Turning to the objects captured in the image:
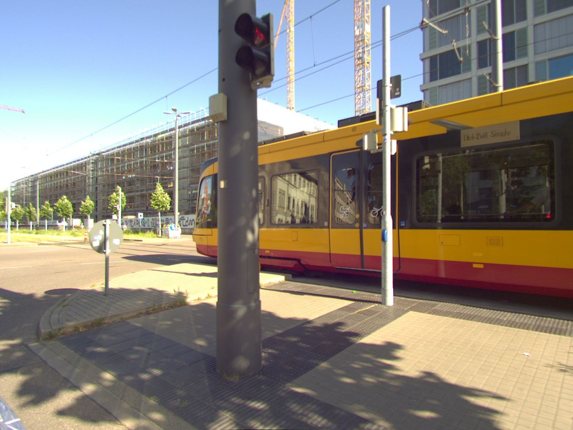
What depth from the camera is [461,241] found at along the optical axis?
235 inches

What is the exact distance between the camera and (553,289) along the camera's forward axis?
5186mm

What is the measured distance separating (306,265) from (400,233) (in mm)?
2418

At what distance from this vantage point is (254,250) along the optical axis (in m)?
9.21

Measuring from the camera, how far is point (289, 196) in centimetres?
852

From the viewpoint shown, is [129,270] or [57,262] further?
[57,262]

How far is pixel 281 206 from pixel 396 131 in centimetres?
437

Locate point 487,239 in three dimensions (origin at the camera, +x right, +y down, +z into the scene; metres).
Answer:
(3.09, 0.37, 5.71)

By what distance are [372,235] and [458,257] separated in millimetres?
1533

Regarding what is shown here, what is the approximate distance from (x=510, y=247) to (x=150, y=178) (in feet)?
261

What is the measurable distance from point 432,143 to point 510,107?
119cm

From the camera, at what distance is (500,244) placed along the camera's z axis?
558cm

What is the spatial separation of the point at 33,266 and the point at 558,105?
15030 millimetres

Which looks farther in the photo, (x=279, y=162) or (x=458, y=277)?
(x=279, y=162)

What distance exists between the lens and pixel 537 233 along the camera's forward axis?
528cm

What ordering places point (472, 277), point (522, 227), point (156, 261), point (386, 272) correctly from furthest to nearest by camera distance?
point (156, 261) > point (386, 272) > point (472, 277) > point (522, 227)

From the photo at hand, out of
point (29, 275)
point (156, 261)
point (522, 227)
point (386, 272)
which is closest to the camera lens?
point (522, 227)

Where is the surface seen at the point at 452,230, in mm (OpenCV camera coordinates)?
(2715, 253, 6030)

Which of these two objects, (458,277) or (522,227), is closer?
(522,227)

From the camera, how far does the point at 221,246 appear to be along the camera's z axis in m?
10.2

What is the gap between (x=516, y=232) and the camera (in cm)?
545

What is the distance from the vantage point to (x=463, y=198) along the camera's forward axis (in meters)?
6.10

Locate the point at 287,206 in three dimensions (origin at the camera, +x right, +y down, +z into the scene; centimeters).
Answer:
(1, -19, 848)
